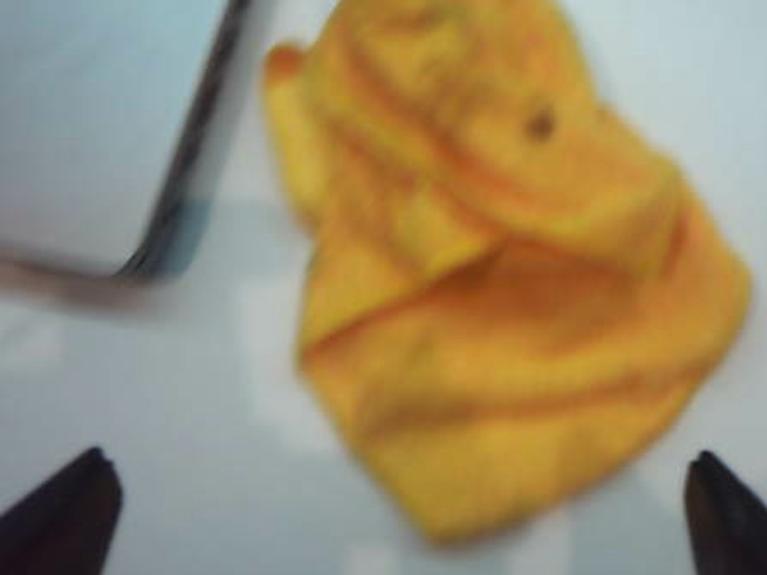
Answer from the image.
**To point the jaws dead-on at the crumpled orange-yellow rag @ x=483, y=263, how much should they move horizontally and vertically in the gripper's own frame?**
right 8mm, down 72mm

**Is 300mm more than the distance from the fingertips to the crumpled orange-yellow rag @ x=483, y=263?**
yes

